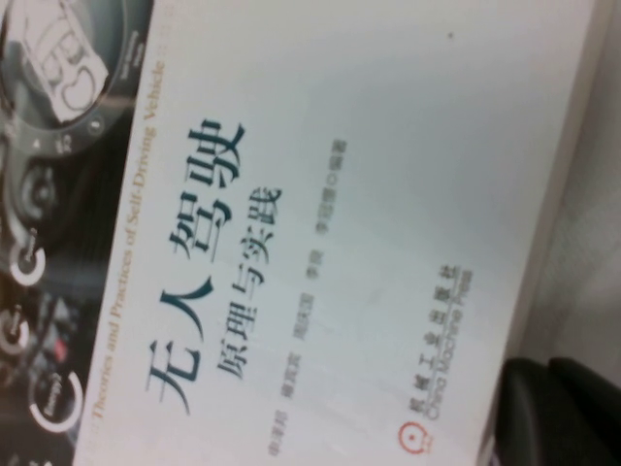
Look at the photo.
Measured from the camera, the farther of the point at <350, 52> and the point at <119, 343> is the point at <119, 343>.
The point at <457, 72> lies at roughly 12cm from the camera.
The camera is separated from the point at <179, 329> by 15cm.
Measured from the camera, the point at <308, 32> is 13cm away.
